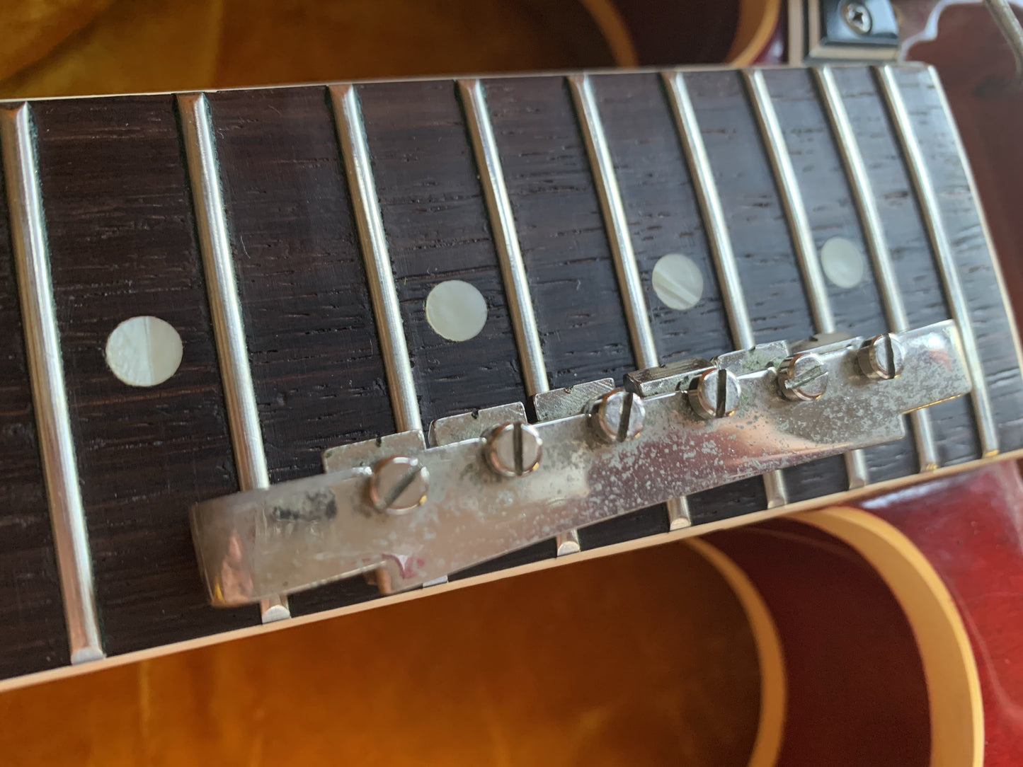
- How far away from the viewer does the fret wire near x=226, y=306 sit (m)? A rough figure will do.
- 0.09 m
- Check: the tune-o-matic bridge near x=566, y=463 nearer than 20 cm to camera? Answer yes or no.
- Yes
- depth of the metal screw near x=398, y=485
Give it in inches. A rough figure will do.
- 3 in
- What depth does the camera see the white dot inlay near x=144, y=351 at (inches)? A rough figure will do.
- 4 in
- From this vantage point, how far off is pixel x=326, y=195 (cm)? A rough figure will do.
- 10 cm
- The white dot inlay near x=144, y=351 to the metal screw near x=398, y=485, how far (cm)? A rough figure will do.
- 3 cm
